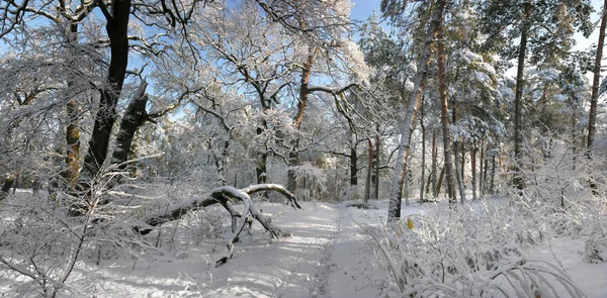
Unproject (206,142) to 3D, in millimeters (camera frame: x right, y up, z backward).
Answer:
(-6190, 389, -17609)

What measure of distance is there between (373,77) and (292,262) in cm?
1267

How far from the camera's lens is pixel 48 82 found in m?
5.73

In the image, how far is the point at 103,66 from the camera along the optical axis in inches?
257

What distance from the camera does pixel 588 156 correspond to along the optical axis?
752cm

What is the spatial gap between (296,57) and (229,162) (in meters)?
8.80

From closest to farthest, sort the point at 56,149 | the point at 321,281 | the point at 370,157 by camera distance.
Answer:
the point at 321,281 < the point at 56,149 < the point at 370,157

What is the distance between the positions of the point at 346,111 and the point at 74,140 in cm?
1114

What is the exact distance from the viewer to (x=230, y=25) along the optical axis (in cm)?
1092

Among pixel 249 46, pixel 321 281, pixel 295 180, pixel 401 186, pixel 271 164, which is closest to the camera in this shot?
pixel 321 281

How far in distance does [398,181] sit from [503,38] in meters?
8.79

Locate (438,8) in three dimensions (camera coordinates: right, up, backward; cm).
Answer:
(451, 470, -918)

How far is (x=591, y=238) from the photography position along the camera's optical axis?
3.14 metres

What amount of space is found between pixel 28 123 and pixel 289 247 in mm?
6126

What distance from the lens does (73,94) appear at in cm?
557

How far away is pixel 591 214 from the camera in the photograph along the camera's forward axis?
385 centimetres

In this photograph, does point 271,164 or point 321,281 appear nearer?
point 321,281

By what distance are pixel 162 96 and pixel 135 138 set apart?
6.33 metres

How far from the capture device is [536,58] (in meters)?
12.2

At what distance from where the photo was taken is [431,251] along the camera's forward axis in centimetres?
315

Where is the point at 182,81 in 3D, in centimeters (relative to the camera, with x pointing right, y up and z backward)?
(-442, 248, -1005)
